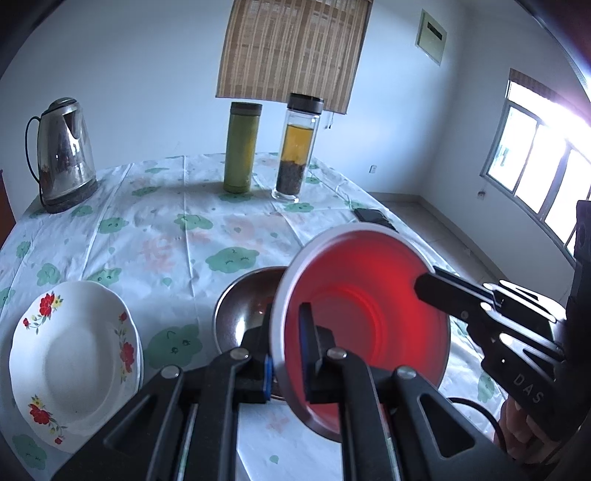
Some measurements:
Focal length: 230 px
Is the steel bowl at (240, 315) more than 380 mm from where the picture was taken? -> No
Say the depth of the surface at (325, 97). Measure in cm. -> Close to 161.4 cm.
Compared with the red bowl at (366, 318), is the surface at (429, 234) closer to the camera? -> No
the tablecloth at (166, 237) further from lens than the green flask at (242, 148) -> No
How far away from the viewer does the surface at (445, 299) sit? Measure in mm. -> Approximately 106 mm.
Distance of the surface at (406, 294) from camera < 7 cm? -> No
